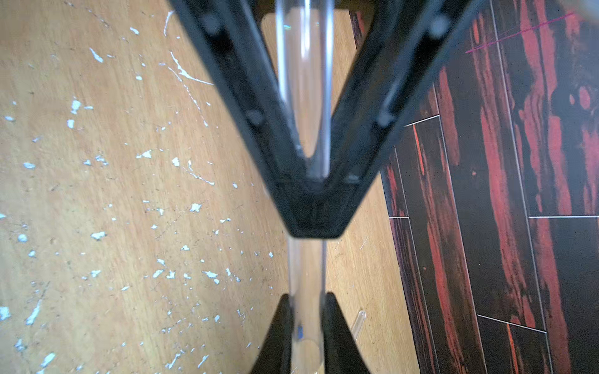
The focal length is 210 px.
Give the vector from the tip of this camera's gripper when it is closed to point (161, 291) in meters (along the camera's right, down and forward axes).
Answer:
(-0.140, 0.046, 0.109)

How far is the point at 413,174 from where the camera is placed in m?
0.533

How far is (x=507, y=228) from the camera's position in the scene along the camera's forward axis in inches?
16.74

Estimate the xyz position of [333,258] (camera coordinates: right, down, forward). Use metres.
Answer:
(0.058, 0.129, 0.395)

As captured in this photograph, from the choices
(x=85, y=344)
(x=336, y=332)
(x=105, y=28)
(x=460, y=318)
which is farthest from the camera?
(x=460, y=318)

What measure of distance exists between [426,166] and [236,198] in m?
0.456

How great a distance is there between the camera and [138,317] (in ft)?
0.625

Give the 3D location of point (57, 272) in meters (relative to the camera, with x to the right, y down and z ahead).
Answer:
(-0.189, 0.063, 0.161)

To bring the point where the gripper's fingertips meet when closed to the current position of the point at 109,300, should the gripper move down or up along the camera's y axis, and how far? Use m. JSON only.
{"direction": "down", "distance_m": 0.042}

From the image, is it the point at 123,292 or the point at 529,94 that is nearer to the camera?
the point at 123,292

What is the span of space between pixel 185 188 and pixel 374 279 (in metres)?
0.446

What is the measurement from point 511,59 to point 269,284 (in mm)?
551

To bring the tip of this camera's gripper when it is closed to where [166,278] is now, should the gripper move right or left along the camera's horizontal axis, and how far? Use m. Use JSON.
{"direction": "left", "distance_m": 0.137}

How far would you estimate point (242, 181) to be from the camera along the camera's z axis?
280 mm

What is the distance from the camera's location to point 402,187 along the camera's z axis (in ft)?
1.832

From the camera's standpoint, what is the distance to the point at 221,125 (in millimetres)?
268

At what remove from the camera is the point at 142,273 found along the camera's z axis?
0.196 metres

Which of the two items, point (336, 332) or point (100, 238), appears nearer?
point (336, 332)

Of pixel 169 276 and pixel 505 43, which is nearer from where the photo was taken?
pixel 169 276

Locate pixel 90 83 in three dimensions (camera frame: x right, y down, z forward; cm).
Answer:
(-18.9, -8.5, 18.6)

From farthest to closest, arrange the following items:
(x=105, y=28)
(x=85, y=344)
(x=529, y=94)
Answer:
(x=529, y=94) → (x=105, y=28) → (x=85, y=344)

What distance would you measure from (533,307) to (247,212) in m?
0.591

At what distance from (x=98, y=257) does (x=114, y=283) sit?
0.025 metres

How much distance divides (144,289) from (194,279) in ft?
0.141

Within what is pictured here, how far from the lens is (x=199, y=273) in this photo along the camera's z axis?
0.230 m

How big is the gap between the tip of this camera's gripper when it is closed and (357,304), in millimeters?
399

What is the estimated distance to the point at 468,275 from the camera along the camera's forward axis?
49.2 centimetres
